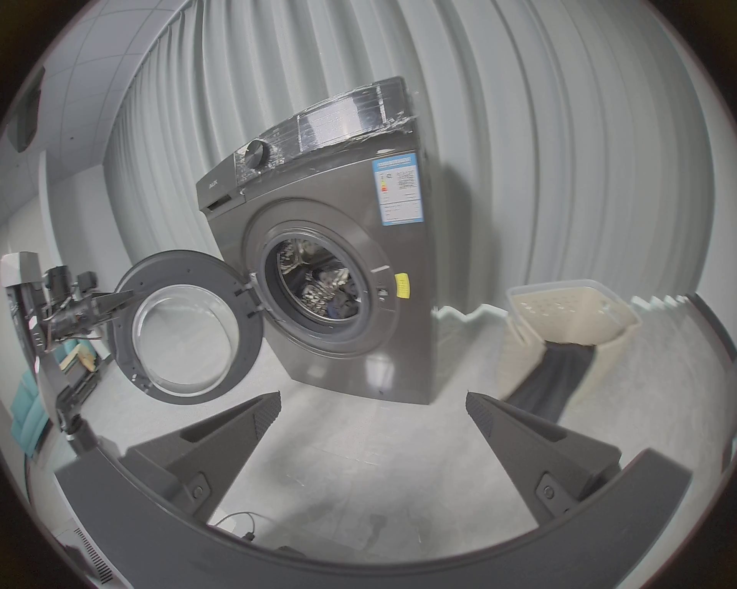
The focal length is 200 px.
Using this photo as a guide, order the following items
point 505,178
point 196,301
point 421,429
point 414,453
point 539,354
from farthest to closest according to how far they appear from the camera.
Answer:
point 505,178
point 421,429
point 414,453
point 196,301
point 539,354

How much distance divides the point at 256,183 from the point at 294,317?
0.389 meters

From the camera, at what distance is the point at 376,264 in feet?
1.281

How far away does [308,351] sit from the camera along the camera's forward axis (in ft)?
2.031

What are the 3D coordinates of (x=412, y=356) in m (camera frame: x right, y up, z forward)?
(0.110, -0.161, 0.492)

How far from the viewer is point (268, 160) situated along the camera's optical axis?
0.317 metres

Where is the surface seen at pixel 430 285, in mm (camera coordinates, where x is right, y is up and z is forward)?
(117, 16, 375)

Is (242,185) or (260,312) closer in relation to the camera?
(242,185)

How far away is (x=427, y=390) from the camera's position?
56.0cm

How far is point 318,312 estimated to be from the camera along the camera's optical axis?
72.6 centimetres

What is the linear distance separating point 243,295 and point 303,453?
549mm

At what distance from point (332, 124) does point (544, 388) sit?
0.673 metres

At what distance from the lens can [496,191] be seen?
0.702 metres

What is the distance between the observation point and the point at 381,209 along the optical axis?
1.056 ft

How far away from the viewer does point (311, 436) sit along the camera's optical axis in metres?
0.590

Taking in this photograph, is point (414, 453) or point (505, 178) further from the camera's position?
point (505, 178)

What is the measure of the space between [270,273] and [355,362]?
1.183 ft

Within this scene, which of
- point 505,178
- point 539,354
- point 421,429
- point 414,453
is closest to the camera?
point 539,354

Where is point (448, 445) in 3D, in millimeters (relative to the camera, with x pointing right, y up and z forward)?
(240, -459, 490)

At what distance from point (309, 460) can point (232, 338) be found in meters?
0.462

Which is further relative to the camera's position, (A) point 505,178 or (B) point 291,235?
(A) point 505,178

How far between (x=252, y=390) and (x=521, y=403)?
3.413 ft

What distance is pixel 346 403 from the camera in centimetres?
69.0
